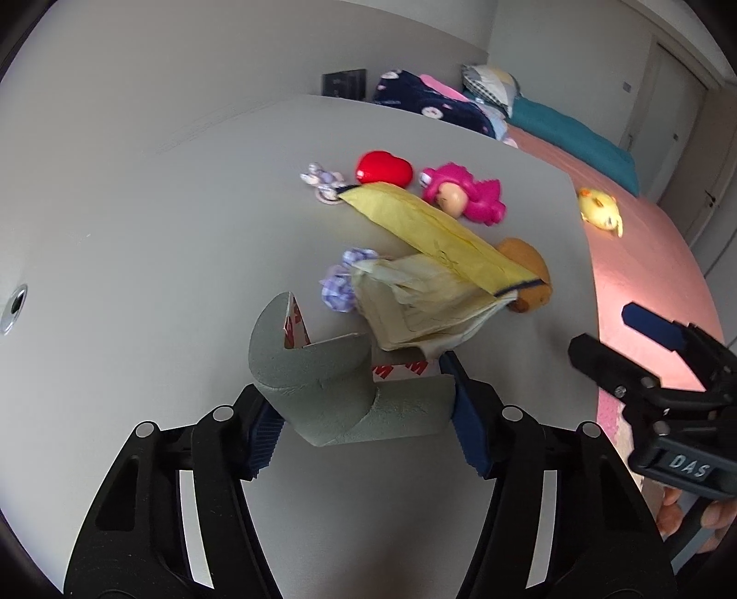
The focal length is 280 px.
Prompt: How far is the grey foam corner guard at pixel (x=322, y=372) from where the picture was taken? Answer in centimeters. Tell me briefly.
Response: I'd estimate 7.1 centimeters.

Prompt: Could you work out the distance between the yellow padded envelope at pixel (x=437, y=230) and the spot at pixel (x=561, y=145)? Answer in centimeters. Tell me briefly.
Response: roughly 191.6 centimeters

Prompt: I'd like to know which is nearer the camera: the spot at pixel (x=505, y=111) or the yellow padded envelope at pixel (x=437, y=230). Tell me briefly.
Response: The yellow padded envelope at pixel (x=437, y=230) is in front.

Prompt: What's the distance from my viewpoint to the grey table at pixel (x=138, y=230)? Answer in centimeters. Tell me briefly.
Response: It's about 17.8 centimeters away.

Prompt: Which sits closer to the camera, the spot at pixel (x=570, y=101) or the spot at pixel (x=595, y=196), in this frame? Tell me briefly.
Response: The closer one is the spot at pixel (x=595, y=196).

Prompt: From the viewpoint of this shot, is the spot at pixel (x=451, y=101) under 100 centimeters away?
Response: yes

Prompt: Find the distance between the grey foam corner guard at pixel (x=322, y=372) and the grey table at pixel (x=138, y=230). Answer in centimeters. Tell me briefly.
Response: Roughly 22.5 centimeters in a straight line.

